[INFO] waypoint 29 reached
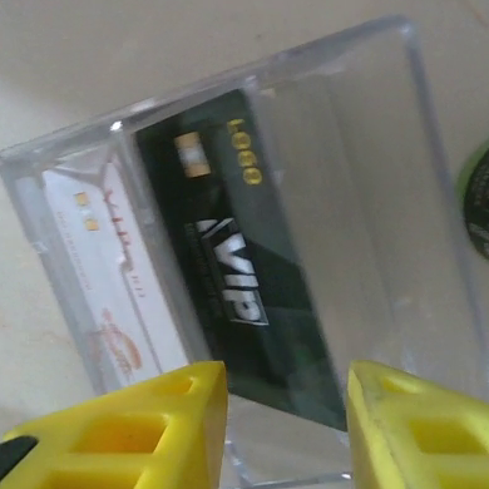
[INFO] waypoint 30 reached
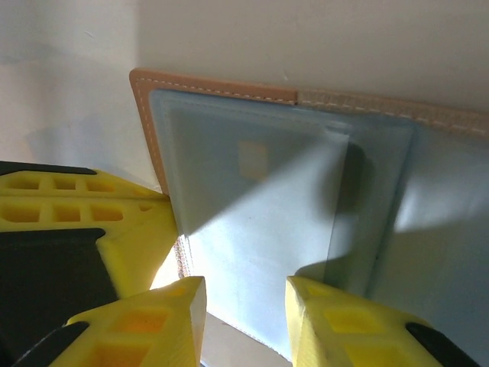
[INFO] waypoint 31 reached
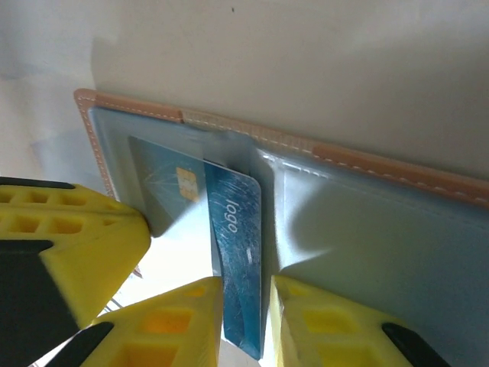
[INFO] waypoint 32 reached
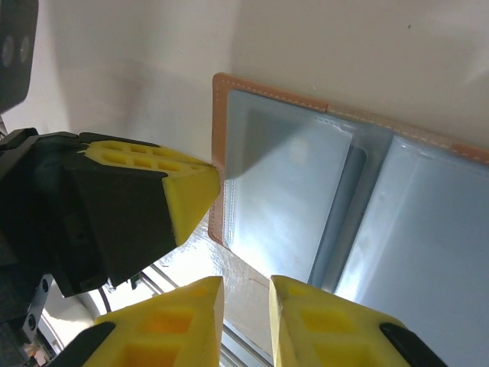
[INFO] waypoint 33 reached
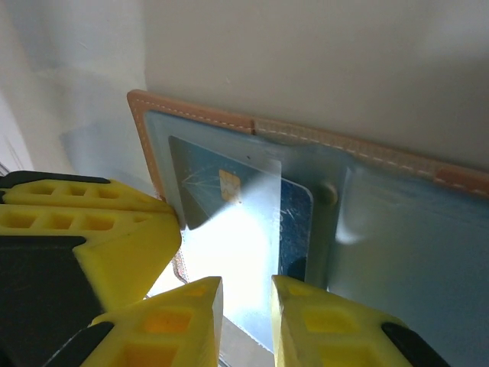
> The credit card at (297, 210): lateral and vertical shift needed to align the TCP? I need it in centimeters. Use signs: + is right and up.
1.3, 3.1
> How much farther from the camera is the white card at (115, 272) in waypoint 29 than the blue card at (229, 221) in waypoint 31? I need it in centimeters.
4.5
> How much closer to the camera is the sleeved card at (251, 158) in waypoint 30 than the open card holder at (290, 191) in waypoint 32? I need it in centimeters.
5.2
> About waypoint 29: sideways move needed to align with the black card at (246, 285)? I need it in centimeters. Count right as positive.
-1.0
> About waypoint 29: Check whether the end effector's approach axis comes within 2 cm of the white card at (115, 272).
nope
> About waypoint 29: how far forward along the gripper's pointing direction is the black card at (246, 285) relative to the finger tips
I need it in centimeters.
2.7
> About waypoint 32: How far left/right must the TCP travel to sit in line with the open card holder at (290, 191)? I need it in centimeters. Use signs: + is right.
1.9
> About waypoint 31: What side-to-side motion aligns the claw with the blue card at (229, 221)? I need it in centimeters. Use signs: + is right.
-0.6
